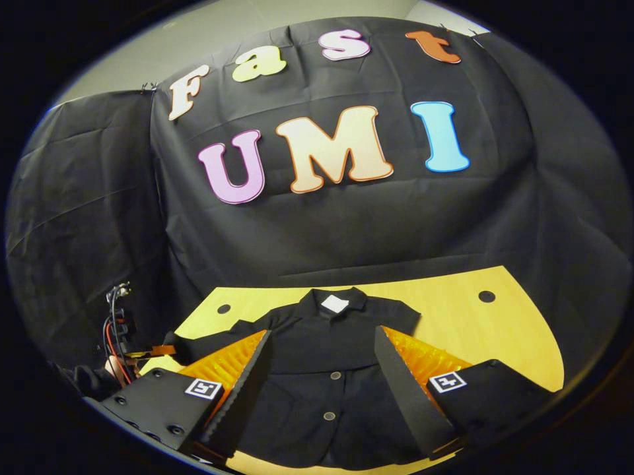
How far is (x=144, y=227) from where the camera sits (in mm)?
768

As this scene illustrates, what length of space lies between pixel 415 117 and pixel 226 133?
2.205 ft

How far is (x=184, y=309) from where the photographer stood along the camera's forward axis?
0.947 m

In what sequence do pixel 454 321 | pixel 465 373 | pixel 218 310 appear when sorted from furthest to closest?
pixel 218 310, pixel 454 321, pixel 465 373

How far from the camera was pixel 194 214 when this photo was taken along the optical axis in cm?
84.7

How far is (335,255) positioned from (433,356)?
0.736m

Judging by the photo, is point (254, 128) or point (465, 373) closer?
point (465, 373)

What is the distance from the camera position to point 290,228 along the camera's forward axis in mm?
821

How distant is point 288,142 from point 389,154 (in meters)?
0.342

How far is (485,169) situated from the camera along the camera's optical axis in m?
0.563

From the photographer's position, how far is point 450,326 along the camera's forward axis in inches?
15.36

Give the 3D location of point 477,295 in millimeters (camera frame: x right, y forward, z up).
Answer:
(437, 451, -165)

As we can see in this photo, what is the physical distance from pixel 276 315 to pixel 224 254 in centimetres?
49.1

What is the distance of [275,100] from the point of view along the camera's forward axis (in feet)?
2.065

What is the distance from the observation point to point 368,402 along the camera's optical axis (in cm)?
25.6

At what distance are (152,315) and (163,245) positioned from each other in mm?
394

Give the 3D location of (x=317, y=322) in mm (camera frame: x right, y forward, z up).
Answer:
(3, 515, -245)

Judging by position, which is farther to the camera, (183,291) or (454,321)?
(183,291)

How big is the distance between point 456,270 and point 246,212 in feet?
2.887

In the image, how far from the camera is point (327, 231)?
2.604ft

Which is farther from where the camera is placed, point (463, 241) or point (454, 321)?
point (463, 241)

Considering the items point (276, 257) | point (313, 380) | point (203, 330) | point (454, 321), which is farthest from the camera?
point (276, 257)

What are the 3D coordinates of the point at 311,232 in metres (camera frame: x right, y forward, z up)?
(-0.020, 0.810, 0.023)
